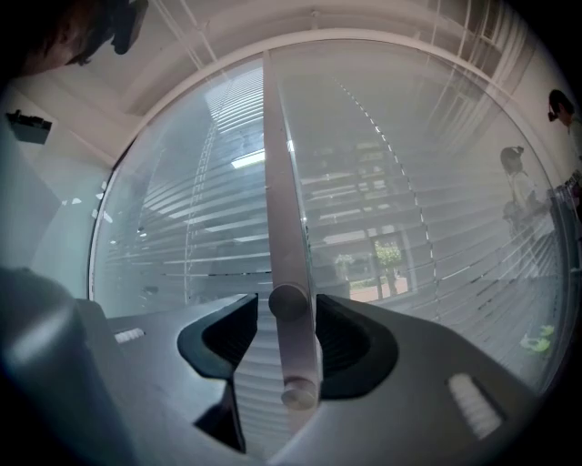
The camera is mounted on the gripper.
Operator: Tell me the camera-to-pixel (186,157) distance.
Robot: 26.0 centimetres
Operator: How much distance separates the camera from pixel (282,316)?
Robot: 9.3 centimetres
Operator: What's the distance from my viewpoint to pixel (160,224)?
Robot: 22.5 centimetres
